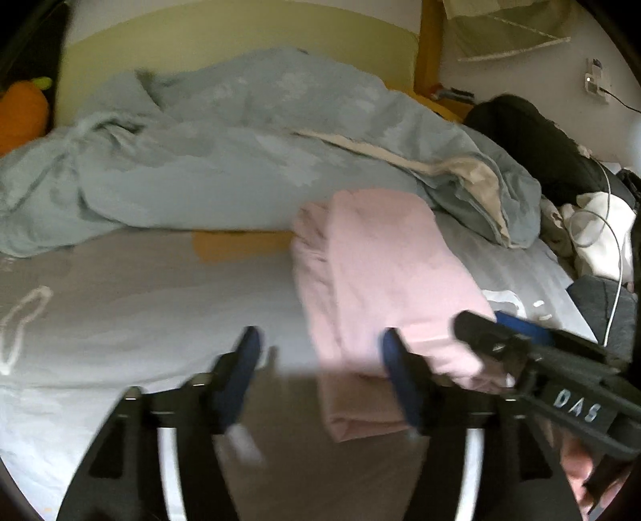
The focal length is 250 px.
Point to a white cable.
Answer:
[593,225]

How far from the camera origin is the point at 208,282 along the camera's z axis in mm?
200

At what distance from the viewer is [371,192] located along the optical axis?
0.637 feet

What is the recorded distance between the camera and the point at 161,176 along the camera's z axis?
0.747ft

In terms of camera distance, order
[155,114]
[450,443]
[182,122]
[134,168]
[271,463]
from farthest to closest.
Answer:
[155,114] → [182,122] → [134,168] → [271,463] → [450,443]

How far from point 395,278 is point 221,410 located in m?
0.109

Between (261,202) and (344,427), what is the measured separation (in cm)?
22.8

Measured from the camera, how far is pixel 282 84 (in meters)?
0.411

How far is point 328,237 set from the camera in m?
0.146

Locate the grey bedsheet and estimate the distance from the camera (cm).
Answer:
(140, 313), 16.4 cm

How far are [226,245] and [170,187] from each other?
3.91 inches

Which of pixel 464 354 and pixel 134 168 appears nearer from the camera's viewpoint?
pixel 464 354

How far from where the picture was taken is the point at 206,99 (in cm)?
41.0

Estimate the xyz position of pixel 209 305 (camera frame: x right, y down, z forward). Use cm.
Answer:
(-8.7, 2.9, 18.0)

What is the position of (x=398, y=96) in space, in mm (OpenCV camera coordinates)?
(155, -335, 380)

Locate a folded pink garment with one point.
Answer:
[385,273]

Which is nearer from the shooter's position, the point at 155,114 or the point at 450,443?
the point at 450,443

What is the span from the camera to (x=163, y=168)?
0.228m

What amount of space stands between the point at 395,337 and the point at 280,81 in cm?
54.4

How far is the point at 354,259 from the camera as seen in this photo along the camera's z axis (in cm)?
13.7
